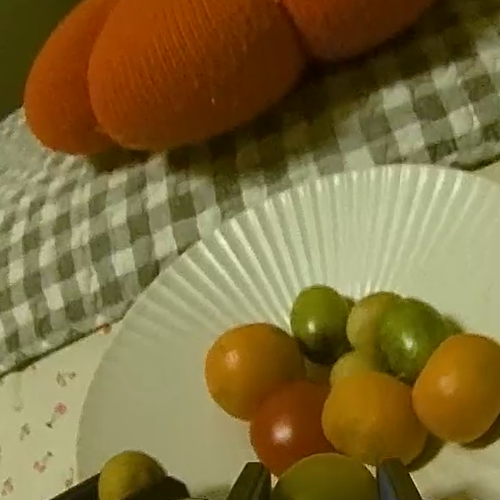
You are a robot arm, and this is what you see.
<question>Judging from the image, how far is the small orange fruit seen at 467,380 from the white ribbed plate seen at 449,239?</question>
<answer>9.1cm</answer>
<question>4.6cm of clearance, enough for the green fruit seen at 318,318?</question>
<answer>yes</answer>
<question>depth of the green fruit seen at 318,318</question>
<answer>25.7cm</answer>
